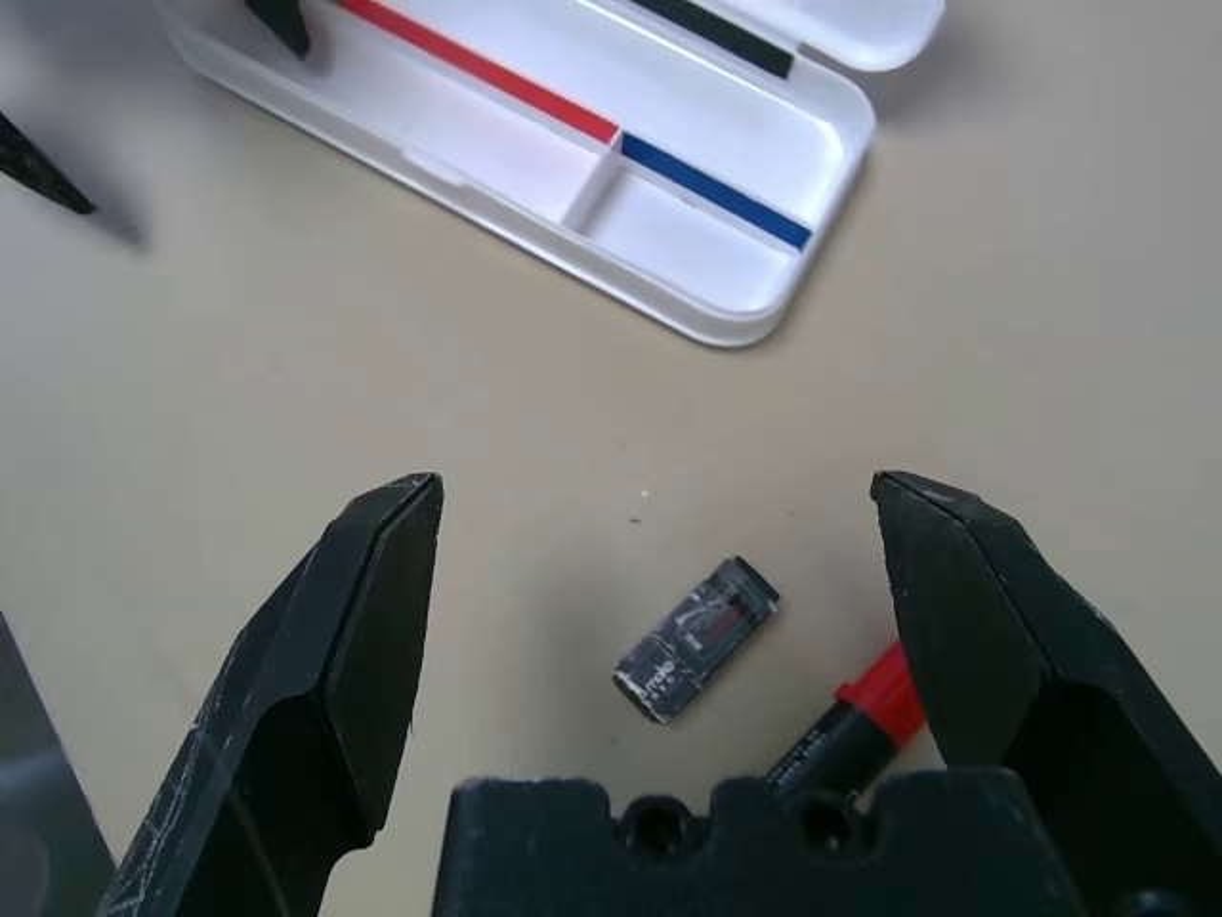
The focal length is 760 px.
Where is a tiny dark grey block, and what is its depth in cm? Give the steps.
Location: (701, 640)
Opposite edges: (634, 703), (761, 576)
Span in pixels = √((761 - 634)² + (703 - 576)²) = 180 px
True span ≈ 4.5 cm
Distance = focal length × true span / span in pixels = 760 × 4.5 / 180 = 19.0 cm
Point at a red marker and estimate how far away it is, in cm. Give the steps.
Location: (860, 719)
Opposite edges: (829, 710), (887, 762)
Span in pixels = √((887 - 829)² + (762 - 710)²) = 78 px
True span ≈ 1.8 cm
Distance = focal length × true span / span in pixels = 760 × 1.8 / 78 = 17.5 cm
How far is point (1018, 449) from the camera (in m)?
0.207
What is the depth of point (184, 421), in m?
0.200
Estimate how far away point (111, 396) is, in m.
0.200
